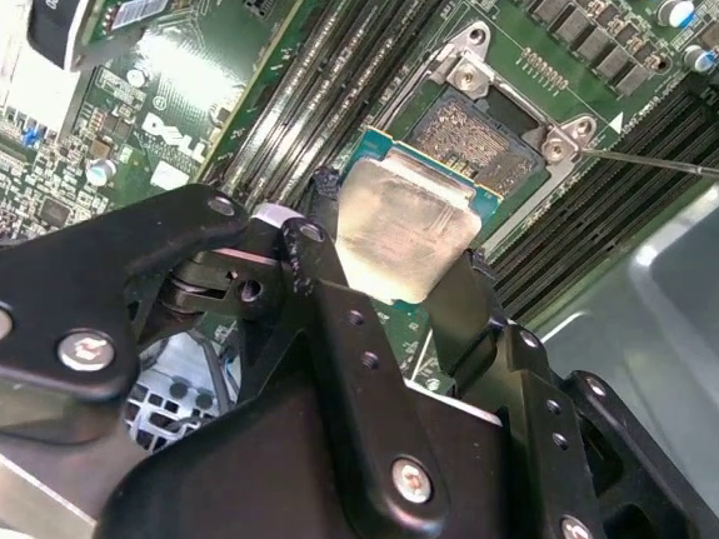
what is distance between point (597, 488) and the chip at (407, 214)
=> A straight line from point (597, 488) to the chip at (407, 214) would be 0.081 meters long.
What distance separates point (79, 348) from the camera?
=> The range from the camera to point (79, 348) is 0.061 meters.
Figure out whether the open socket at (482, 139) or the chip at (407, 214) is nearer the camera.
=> Comparing how far the chip at (407, 214) and the open socket at (482, 139) are from the camera, the nearer is the chip.
